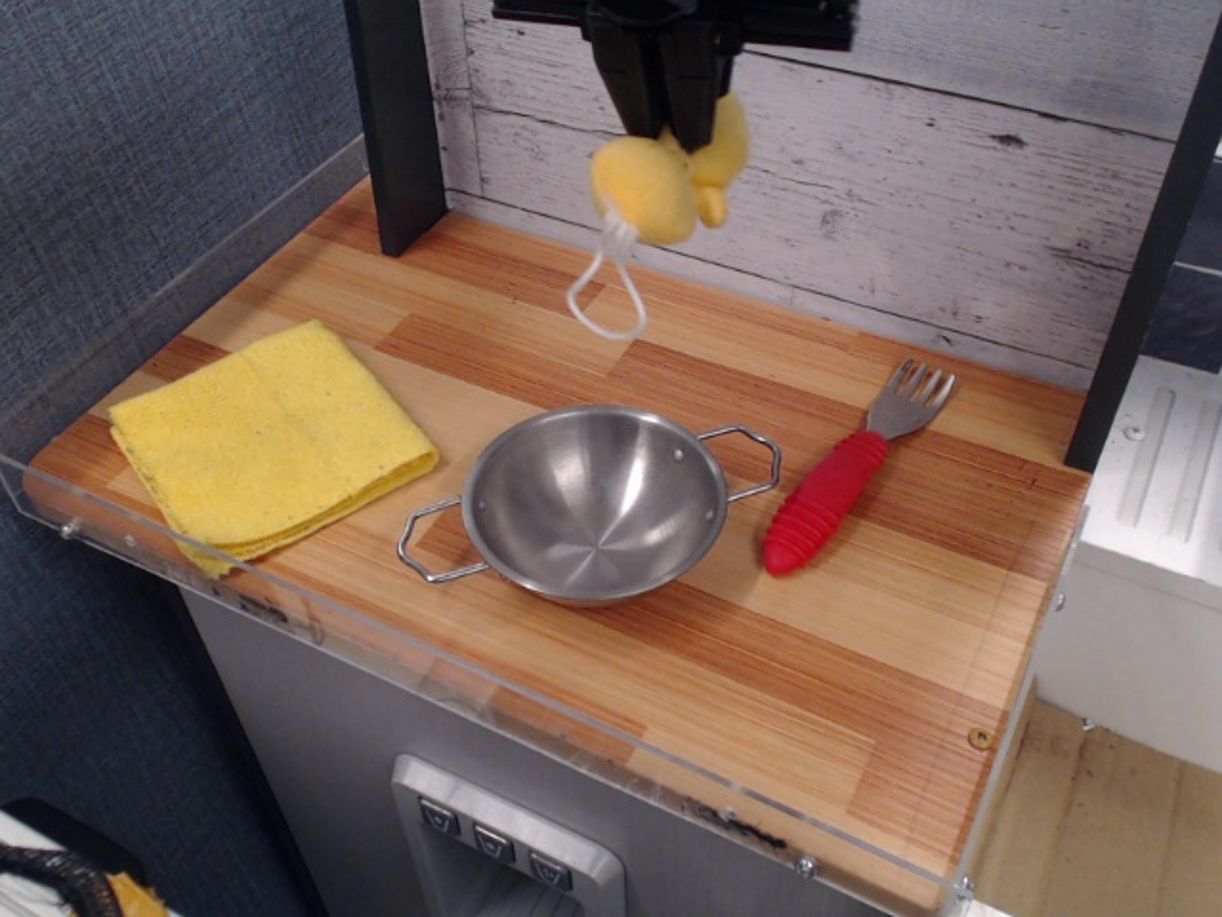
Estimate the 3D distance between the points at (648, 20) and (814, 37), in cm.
4.5
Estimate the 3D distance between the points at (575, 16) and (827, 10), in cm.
7.0
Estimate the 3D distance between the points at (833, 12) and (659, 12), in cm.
4.6
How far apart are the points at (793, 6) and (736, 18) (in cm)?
1.5
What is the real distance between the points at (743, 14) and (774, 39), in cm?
1.1
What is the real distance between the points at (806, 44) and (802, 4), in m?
0.010
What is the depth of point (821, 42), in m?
0.304
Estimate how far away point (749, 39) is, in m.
0.310
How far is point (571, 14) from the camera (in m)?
0.320
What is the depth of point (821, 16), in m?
0.298
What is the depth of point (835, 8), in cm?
29.6
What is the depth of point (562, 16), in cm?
32.2
